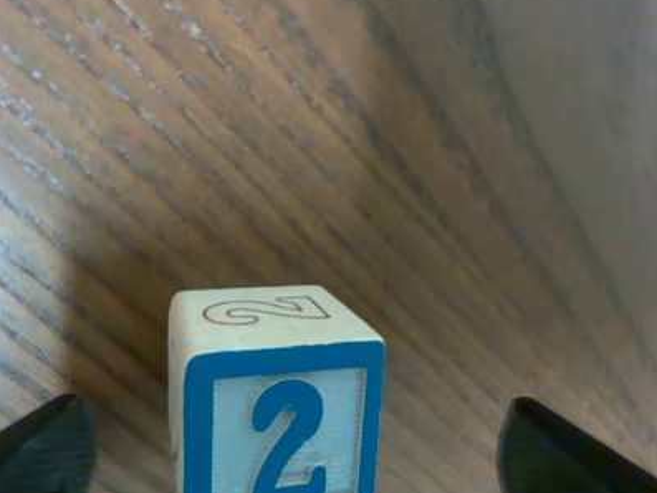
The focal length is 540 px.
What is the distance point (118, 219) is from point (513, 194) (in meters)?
0.082

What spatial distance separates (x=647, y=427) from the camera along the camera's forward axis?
0.149m

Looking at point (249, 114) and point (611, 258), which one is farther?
point (611, 258)

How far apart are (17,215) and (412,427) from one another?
9.2 cm

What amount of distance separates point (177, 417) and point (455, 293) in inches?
2.62

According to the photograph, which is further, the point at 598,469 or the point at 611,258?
the point at 611,258

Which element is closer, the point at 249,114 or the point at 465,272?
the point at 249,114

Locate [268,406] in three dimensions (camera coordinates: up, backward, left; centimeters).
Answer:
(-2.2, -7.5, 0.8)

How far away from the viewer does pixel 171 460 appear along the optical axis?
105 mm

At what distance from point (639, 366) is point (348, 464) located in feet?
0.323

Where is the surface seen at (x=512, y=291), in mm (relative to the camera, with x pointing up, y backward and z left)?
(-10, -125, -41)

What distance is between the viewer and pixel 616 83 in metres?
0.123

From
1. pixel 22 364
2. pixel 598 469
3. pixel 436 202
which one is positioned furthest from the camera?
pixel 436 202

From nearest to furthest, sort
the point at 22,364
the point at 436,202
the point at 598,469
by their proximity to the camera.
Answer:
the point at 598,469, the point at 22,364, the point at 436,202

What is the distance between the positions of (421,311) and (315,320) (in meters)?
0.039

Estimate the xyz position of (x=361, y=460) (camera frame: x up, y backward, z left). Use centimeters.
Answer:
(-3.2, -8.3, -0.5)

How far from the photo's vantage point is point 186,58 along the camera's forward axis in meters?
0.092

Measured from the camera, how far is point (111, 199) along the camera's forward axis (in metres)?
0.092

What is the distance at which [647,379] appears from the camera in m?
0.145

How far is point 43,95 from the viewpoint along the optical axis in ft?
0.279

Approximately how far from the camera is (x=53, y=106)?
0.086m

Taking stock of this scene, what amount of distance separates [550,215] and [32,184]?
0.350ft

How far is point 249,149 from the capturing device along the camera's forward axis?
98 mm
